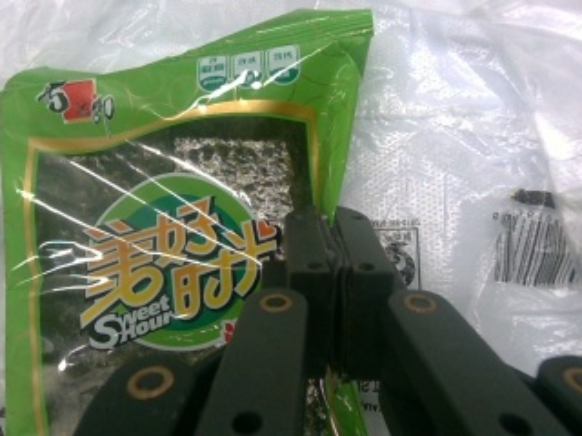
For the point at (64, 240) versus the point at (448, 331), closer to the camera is the point at (448, 331).
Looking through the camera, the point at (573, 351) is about 4.1 inches away.
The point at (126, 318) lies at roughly 3.6 inches from the camera.
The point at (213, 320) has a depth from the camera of 3.5 inches.
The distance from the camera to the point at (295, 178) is 3.7 inches.
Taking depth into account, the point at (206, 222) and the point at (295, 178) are 0.9 inches apart.
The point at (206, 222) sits 3.6 inches from the camera.
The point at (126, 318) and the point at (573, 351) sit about 4.5 inches from each other.
